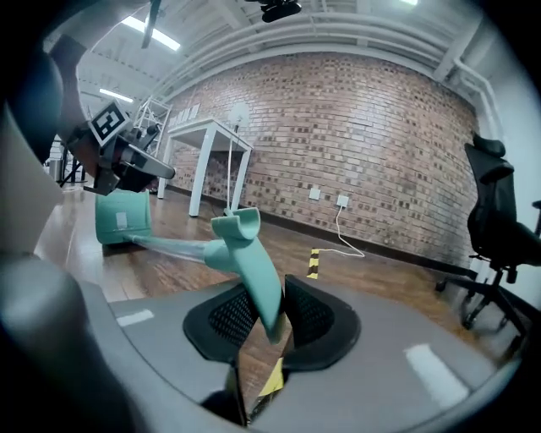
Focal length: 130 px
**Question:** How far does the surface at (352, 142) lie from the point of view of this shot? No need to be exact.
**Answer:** The estimated depth of the surface at (352, 142) from the camera is 98 cm.

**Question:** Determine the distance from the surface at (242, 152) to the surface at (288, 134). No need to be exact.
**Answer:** distance from the surface at (242, 152) to the surface at (288, 134) is roughly 56 cm

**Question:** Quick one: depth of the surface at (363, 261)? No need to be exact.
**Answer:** The range from the camera to the surface at (363, 261) is 75 cm.

